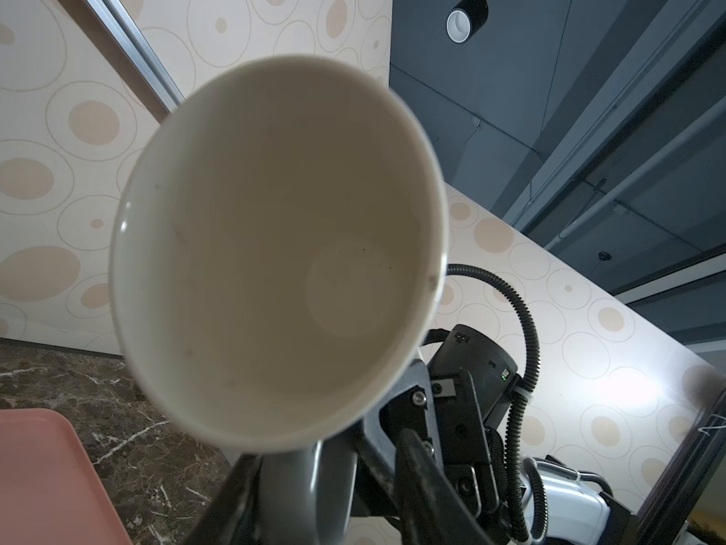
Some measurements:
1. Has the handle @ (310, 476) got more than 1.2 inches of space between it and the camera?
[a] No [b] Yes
b
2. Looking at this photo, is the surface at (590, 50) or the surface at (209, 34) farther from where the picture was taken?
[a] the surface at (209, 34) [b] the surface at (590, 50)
b
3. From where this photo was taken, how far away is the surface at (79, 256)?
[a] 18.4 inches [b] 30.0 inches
a
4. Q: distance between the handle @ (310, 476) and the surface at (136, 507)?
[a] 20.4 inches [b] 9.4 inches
a
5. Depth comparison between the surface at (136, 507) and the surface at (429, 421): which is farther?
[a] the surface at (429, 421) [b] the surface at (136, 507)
b
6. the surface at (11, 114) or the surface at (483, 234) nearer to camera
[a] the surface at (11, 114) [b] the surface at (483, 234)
a
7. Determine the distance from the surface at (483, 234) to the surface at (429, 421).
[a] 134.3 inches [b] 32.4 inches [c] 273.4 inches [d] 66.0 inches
b
